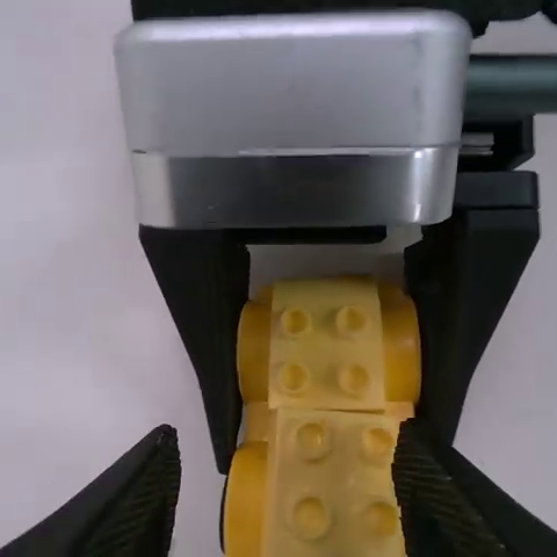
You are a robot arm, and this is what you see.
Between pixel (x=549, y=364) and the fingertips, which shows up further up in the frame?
Pixel (x=549, y=364) is further up in the frame.

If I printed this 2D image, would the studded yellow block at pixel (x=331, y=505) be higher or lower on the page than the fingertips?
The studded yellow block at pixel (x=331, y=505) is lower in the 2D image.

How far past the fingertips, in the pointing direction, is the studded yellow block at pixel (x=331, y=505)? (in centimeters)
Roughly 0.6 cm ahead of the tips.

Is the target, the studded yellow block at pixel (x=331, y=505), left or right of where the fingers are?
right

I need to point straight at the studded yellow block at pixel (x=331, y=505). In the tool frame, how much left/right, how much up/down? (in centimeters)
Shift 1.1 cm right and 2.5 cm down.

